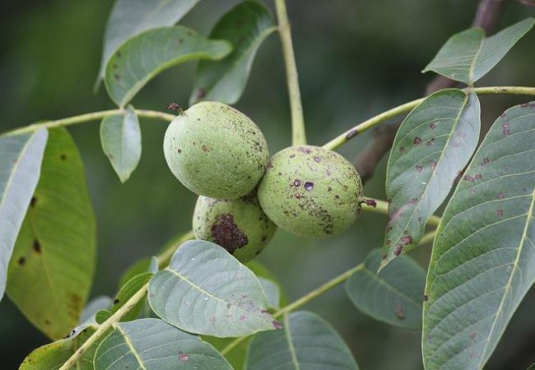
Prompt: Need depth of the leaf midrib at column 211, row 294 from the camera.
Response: Approximately 17.4 inches.

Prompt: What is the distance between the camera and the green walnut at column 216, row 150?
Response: 18.4 inches.

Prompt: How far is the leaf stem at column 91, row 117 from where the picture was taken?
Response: Roughly 21.1 inches from the viewpoint.

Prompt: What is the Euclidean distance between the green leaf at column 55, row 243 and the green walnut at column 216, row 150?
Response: Estimated: 5.8 inches.

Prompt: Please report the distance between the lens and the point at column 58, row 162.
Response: Close to 22.3 inches.

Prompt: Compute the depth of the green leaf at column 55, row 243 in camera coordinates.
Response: Depth: 22.7 inches.

